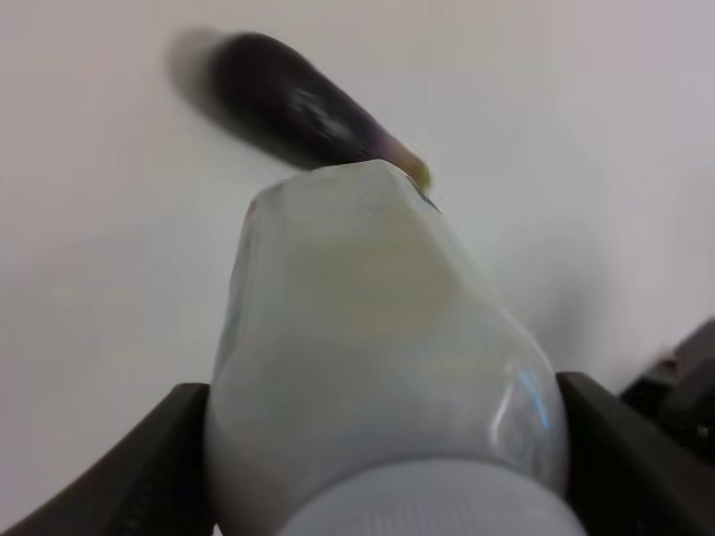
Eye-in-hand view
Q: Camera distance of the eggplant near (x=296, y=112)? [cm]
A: I'd estimate 34.6 cm.
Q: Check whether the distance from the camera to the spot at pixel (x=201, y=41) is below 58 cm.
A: Yes.
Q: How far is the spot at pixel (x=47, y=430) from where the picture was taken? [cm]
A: It's about 32.4 cm away.
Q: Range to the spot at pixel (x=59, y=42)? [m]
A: The depth is 0.307 m.
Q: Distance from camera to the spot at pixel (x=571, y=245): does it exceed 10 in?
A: Yes.
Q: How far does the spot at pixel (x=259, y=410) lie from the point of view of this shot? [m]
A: It's 0.093 m away.
